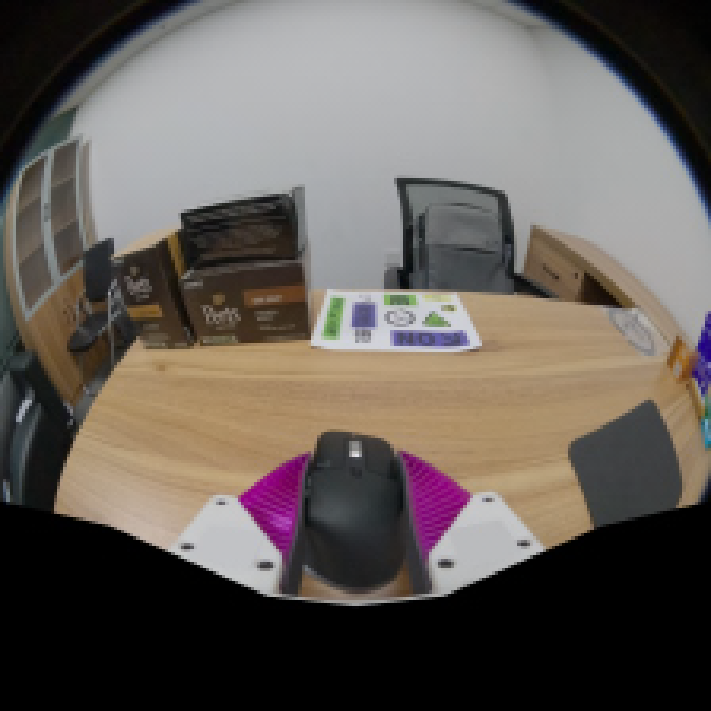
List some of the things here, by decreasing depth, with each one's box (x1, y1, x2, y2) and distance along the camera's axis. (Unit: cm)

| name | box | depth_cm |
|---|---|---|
| black office chair | [384, 178, 555, 298] | 70.9 |
| white printed paper sheet | [311, 289, 482, 352] | 35.4 |
| brown cardboard box | [181, 248, 311, 346] | 28.2 |
| brown cardboard box | [114, 229, 194, 349] | 23.9 |

